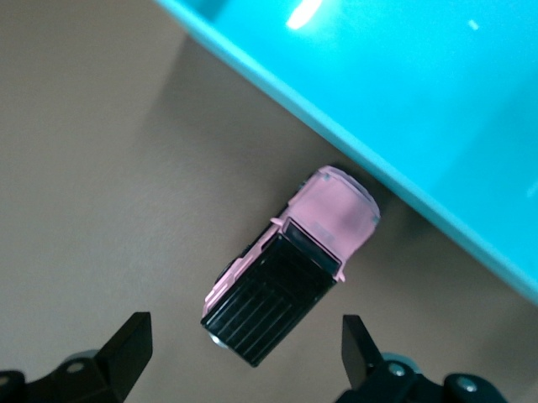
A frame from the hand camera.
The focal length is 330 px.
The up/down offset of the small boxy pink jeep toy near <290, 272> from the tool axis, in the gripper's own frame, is 0.020 m up.
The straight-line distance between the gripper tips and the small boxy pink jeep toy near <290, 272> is 0.033 m.
